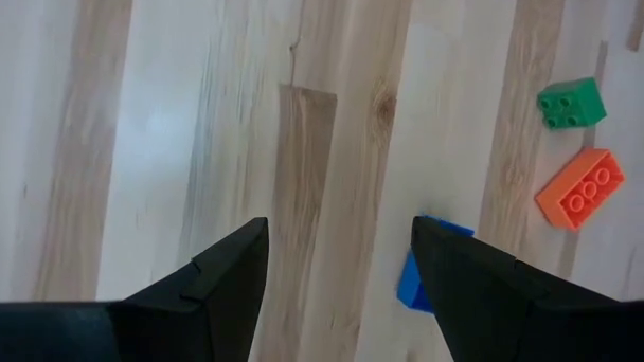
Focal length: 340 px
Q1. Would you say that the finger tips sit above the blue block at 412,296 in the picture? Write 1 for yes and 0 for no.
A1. 1

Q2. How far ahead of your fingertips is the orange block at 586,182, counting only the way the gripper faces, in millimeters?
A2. 148 millimeters

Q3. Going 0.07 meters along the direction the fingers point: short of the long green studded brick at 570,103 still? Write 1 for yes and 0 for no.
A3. 1

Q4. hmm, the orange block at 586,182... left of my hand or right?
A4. right

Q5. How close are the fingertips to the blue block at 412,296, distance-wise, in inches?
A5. 6.0 inches

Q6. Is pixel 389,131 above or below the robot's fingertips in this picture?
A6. above

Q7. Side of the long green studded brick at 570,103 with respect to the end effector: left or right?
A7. right

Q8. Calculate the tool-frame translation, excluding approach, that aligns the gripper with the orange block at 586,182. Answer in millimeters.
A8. 203 millimeters to the right; 39 millimeters down

